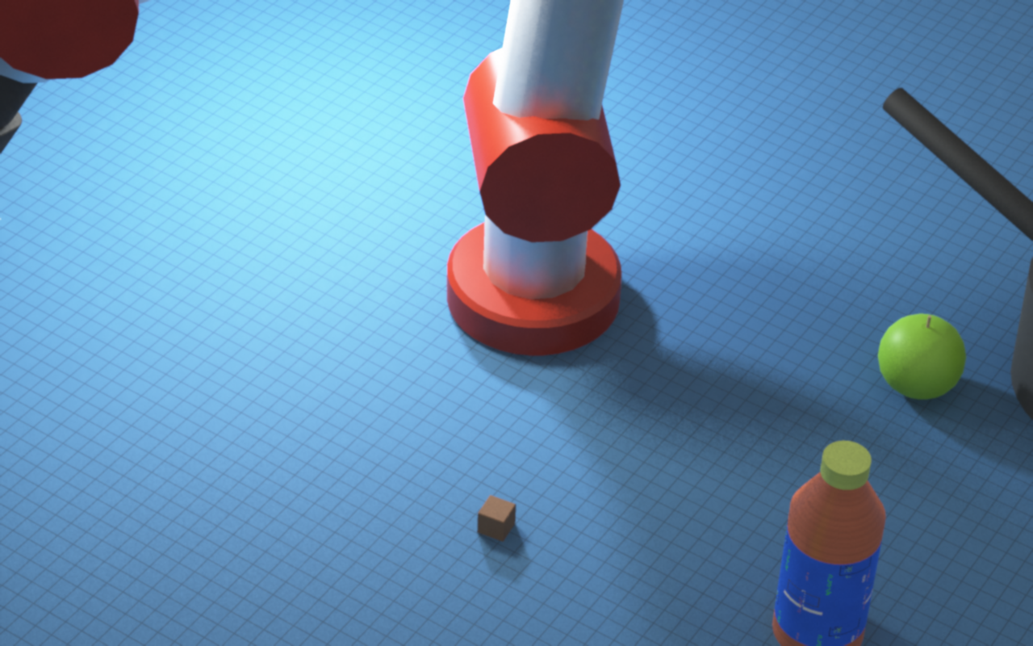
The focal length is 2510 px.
which is deeper point (418, 137) or the bottle seen at (830, 553)
Point (418, 137), I'd say.
Which is at less depth: point (839, 485) or point (904, 69)?
Going with point (839, 485).
Give the depth of the cube seen at (496, 518) relative to the camera. [metres]
I'd estimate 1.70 m.
Say the depth of point (923, 12). [metres]
The camera is 2.18 m from point (923, 12).
Can you tell if point (855, 487) is more than 0.7 m away from the camera? Write 1 for yes and 0 for no.
1
Could you estimate how far point (337, 67) is from the camera (metres)?
Point (337, 67) sits about 2.10 m away.
